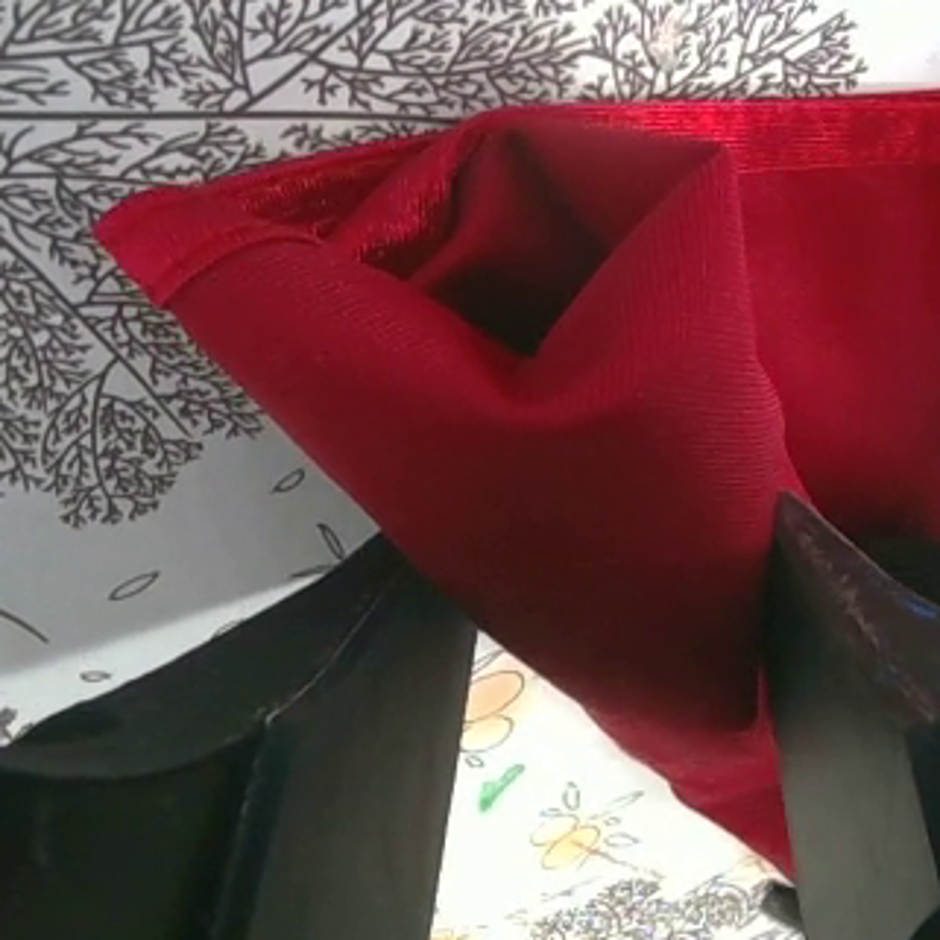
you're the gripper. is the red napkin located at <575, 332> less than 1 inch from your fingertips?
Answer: nope
